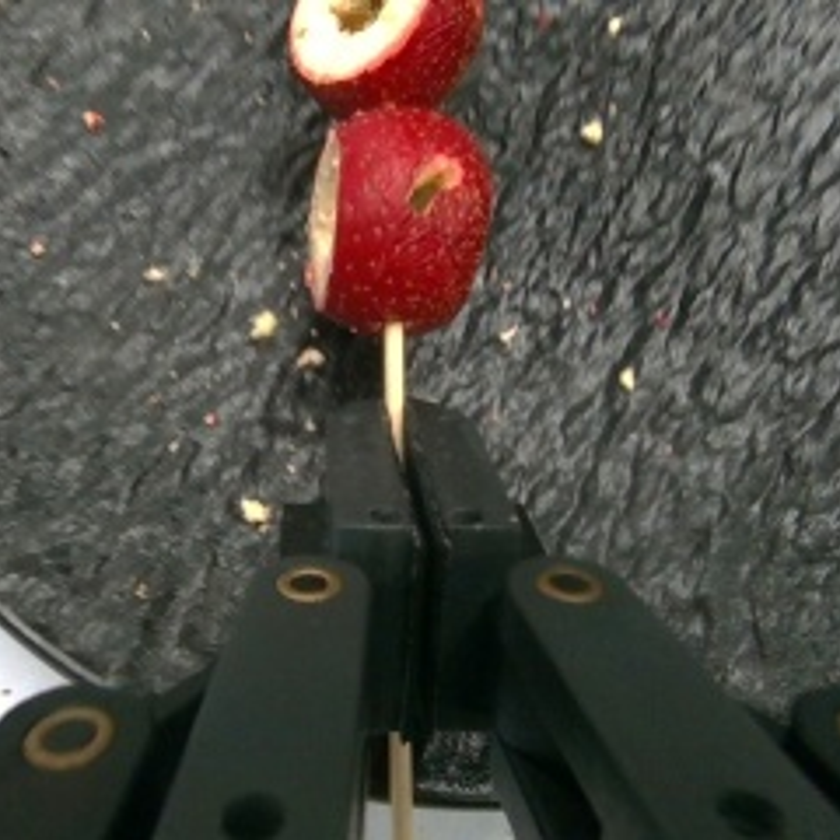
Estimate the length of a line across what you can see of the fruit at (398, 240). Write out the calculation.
Physical size ~ 2.4 cm
Opposite edges: (393, 319), (407, 109)
Size in the image = sqrt((407 - 393)**2 + (319 - 109)**2) = 210 px
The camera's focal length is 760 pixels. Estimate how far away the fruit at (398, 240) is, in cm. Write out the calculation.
Depth = focal length * physical size / size in the image = 760 * 2.4 / 210 = 8.7 cm
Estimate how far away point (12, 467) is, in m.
0.11
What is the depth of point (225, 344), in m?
0.12
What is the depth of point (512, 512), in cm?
7.9
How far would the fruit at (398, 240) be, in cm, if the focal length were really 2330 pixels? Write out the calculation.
Depth = focal length * physical size / size in the image = 2330 * 2.4 / 210 = 26.6 cm
